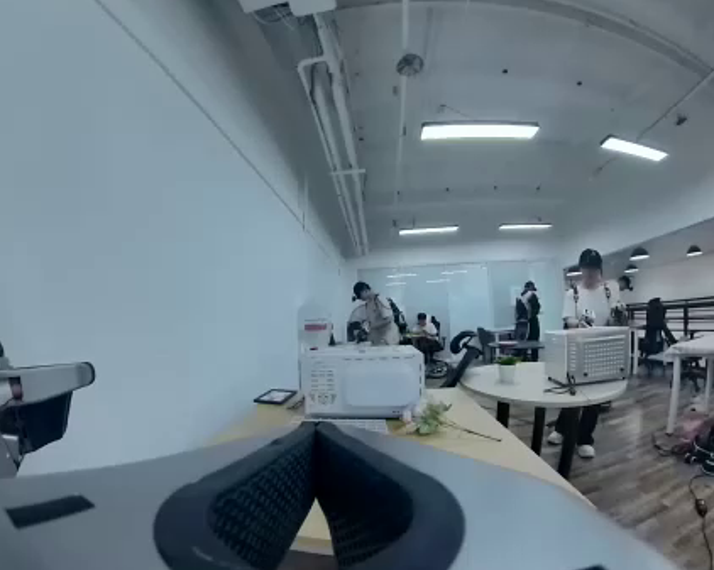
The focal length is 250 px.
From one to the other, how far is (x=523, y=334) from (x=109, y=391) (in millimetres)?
5718

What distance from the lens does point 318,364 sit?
0.940m

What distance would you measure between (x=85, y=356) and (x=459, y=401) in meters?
1.386

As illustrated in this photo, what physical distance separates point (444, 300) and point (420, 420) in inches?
199.72

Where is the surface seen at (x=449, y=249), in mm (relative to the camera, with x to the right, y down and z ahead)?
(2072, -797, 5683)

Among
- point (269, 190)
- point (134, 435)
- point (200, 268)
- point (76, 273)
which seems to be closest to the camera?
point (76, 273)

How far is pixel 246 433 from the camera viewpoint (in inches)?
29.61

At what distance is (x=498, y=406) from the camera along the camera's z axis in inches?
54.60

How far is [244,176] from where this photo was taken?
1391 millimetres

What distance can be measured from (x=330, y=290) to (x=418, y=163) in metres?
2.698

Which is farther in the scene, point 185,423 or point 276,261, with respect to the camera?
point 276,261

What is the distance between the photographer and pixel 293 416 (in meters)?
0.942

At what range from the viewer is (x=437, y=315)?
18.184ft

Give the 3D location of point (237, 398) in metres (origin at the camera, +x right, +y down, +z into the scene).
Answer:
(-0.599, 0.585, 1.143)

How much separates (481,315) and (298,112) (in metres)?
5.167

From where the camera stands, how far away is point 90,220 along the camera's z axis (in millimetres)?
452

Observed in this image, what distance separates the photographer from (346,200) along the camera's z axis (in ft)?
11.305

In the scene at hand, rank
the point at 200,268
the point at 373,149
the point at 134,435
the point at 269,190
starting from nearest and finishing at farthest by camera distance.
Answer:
1. the point at 134,435
2. the point at 200,268
3. the point at 269,190
4. the point at 373,149

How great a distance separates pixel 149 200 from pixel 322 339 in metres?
1.818

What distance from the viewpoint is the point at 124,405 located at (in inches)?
19.78

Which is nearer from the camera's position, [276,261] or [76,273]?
[76,273]

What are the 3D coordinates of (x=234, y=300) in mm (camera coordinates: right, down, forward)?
(-629, 76, 1215)

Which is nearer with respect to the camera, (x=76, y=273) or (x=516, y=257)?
(x=76, y=273)
